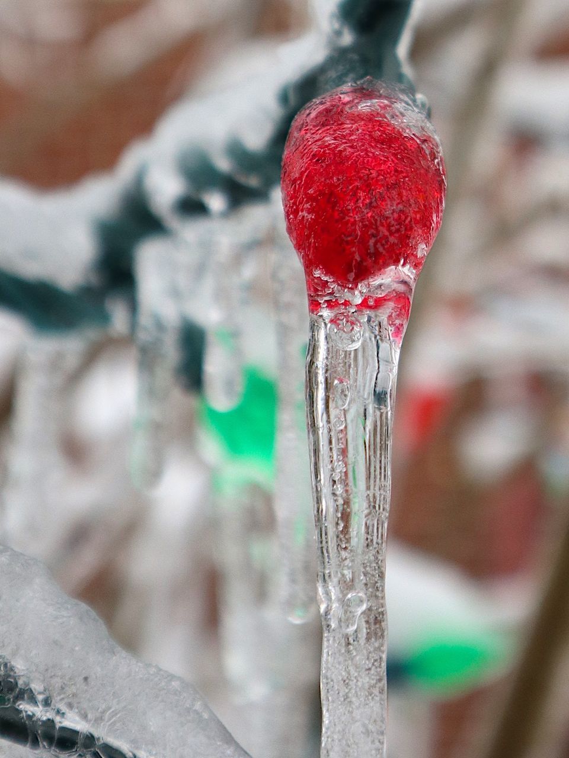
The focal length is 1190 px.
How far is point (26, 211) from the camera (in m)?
0.21
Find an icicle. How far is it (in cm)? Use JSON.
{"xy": [291, 433], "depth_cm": 21.5}
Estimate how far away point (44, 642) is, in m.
0.15
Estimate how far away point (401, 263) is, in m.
0.15
